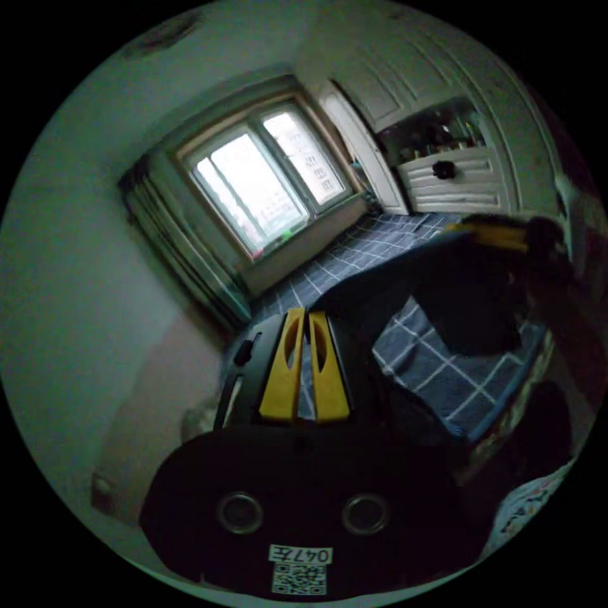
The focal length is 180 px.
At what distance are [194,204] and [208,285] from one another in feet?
3.702

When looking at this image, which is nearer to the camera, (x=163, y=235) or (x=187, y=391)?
(x=187, y=391)

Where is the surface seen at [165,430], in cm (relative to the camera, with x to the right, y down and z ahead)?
(-94.0, 80.6, 79.5)

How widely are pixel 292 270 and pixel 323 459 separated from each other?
2.666 metres

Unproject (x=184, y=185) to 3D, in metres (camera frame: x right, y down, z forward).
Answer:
(-1.622, -1.639, 1.702)

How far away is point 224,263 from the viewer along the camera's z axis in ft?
7.475

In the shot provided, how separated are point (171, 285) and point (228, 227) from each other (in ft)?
3.479

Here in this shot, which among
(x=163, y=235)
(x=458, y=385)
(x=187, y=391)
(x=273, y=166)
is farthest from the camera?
(x=273, y=166)

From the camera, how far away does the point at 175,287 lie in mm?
1888

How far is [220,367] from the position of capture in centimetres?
182.2

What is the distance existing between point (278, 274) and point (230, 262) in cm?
71.4

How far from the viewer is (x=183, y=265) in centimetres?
187.8

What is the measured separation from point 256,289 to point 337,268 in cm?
126.8

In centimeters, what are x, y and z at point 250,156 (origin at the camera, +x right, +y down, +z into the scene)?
(-85.7, -233.6, 205.4)

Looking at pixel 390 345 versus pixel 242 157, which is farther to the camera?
pixel 242 157

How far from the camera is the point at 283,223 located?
268.2 centimetres

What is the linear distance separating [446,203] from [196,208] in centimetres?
298.4

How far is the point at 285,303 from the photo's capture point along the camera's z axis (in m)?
2.081

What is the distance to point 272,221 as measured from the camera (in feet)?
8.556

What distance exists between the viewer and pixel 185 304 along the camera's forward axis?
1911mm

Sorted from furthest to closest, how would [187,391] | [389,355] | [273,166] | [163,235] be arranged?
[273,166] > [163,235] > [187,391] > [389,355]

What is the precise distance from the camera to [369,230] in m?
2.337

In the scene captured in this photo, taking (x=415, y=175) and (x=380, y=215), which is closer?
(x=415, y=175)
